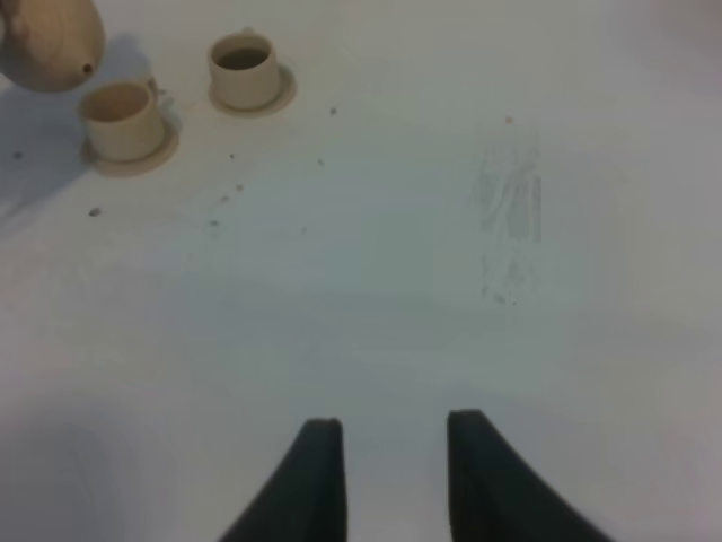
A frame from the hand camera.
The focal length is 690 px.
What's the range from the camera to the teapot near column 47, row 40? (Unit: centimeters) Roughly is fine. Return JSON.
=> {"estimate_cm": 45}
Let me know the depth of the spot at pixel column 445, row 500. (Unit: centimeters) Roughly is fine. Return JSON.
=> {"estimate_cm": 37}
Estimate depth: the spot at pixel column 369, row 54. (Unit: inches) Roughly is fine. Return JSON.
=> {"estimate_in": 25}
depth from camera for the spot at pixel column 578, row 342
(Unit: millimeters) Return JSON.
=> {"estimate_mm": 428}
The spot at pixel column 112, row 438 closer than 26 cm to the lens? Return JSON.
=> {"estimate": false}
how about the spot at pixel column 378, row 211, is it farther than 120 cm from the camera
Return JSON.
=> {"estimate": false}
